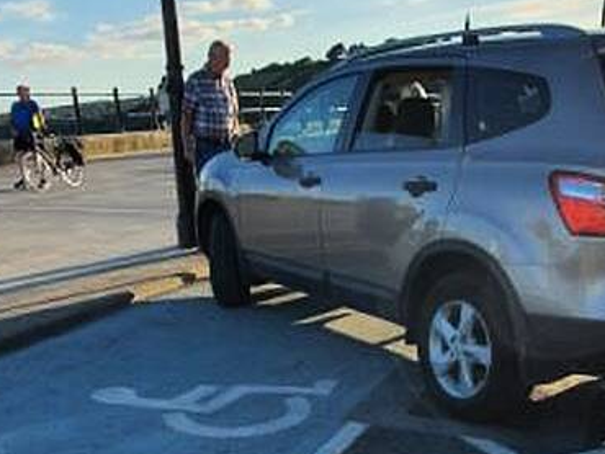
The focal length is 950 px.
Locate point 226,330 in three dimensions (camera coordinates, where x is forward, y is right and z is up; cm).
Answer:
(656, -52, -70)

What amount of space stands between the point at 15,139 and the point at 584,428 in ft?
43.1

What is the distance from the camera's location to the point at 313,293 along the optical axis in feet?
19.9

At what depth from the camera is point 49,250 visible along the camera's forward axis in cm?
971

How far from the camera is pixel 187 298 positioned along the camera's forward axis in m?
7.65

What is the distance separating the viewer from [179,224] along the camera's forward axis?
9302 millimetres

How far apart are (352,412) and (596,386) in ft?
4.31

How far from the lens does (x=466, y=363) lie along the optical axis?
4597 mm

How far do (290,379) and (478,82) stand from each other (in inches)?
77.9

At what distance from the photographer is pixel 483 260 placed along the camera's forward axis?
4.39 meters

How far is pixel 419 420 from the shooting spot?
4.69 meters

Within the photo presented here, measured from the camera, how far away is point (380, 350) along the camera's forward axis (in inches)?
234

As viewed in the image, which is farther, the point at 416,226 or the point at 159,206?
the point at 159,206

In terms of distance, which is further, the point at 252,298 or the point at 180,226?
the point at 180,226

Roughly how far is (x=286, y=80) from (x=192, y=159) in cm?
2494

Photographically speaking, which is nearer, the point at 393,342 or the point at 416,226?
the point at 416,226

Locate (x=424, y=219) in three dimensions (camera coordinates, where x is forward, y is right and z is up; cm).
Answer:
(477, 61, 4)

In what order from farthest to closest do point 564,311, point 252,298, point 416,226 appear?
1. point 252,298
2. point 416,226
3. point 564,311

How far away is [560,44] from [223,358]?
9.26 feet

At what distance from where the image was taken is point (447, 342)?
4.71m

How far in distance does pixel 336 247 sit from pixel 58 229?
20.7ft

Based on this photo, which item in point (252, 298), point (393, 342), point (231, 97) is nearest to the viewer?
point (393, 342)

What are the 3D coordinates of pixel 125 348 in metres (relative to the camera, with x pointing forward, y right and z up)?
(6.17, -1.14, -0.78)
